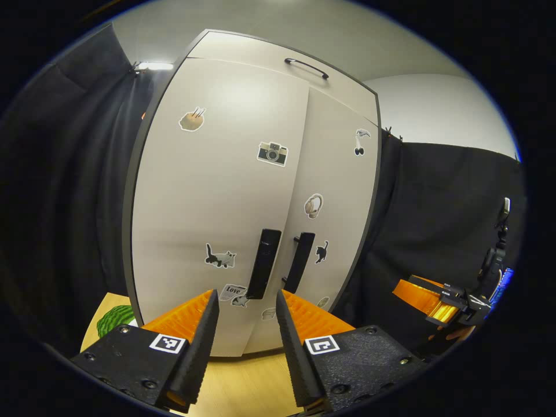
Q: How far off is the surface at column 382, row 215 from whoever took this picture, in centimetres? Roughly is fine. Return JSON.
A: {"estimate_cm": 81}
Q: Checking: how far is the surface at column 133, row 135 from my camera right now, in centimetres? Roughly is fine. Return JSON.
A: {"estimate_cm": 53}
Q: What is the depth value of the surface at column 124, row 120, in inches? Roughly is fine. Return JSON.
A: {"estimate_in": 19}
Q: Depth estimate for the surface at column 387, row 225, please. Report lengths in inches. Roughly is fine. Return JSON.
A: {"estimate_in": 29}
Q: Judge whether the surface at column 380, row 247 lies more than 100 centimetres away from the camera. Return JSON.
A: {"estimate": false}
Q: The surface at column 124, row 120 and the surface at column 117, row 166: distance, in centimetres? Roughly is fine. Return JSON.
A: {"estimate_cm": 24}
